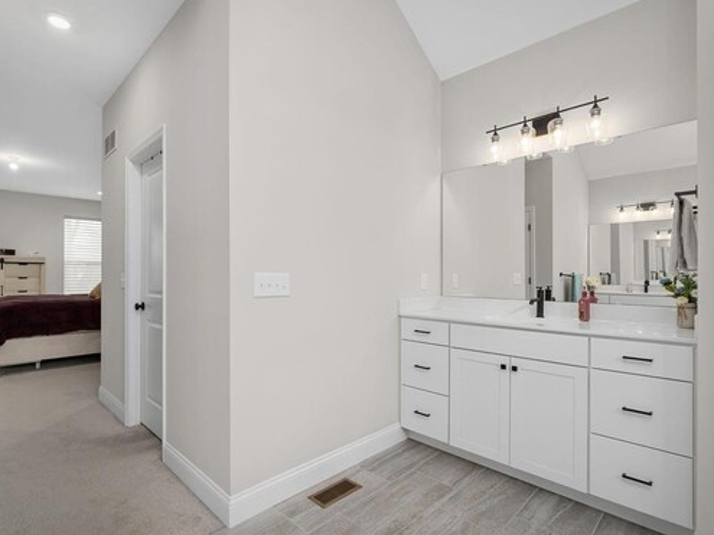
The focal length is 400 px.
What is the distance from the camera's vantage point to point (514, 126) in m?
2.87

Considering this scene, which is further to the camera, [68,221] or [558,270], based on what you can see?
[68,221]

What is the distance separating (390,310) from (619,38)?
209 cm

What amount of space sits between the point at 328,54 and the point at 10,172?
634cm

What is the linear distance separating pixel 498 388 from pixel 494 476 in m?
0.52

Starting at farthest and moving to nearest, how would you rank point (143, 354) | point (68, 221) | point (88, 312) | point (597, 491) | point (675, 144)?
point (68, 221) > point (88, 312) > point (143, 354) > point (675, 144) > point (597, 491)

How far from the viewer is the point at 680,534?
176cm

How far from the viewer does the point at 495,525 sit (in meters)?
1.86

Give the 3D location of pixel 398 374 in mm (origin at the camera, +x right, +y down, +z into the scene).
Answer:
(286, 743, 2792)

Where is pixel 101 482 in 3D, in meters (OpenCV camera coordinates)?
(-1.44, 1.21, 2.19)

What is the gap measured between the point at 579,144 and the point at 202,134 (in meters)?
2.25

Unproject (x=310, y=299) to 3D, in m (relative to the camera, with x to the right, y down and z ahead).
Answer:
(-0.26, 0.18, 2.22)

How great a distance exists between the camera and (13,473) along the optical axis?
2.26 m

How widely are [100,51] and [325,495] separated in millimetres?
3283

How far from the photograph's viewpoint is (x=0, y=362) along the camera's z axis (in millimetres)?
4310

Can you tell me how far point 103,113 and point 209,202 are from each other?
2.60m

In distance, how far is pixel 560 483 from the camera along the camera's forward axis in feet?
6.73

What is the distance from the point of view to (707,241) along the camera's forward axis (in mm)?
1615

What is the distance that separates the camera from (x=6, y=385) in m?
3.98

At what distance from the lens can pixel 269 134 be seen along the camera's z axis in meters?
2.05

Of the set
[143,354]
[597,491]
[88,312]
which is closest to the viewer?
[597,491]

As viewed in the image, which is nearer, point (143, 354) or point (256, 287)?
point (256, 287)

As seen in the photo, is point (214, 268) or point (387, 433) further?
point (387, 433)
